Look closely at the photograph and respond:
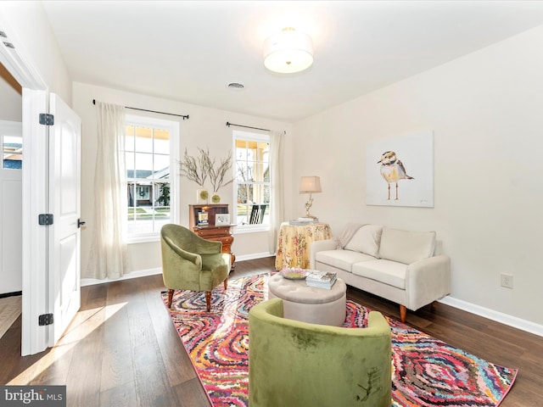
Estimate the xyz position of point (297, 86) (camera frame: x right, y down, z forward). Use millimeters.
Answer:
(348, -1579, 3566)

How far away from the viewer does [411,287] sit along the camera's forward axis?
2.49 meters

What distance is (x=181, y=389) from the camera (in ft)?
5.52

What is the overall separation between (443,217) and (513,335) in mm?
1233

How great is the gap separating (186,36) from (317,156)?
2.93 meters

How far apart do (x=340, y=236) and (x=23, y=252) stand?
345 cm

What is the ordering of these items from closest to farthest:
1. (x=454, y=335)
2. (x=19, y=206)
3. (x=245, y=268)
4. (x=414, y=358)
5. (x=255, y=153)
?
(x=414, y=358) → (x=454, y=335) → (x=19, y=206) → (x=245, y=268) → (x=255, y=153)

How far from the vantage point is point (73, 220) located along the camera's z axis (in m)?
2.57

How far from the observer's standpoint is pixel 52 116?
2.09 metres

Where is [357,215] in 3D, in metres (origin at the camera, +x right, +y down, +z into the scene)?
(1.31, 0.19, 4.05)

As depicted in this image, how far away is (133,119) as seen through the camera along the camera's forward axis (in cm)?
396

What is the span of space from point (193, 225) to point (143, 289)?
43.7 inches

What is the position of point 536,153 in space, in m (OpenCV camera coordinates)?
(2.38, -0.44, 2.38)

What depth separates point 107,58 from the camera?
9.42 ft

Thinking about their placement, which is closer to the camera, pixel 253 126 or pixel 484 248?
pixel 484 248

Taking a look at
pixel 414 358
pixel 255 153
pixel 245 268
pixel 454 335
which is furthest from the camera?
pixel 255 153

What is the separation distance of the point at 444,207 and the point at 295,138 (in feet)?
10.1

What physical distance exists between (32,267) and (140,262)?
6.59 ft

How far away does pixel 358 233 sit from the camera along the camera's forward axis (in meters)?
3.68

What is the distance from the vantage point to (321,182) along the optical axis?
4.73 metres

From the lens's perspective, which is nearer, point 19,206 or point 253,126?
point 19,206

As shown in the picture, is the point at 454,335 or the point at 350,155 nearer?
the point at 454,335

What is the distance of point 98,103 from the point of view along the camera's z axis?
3.58 m
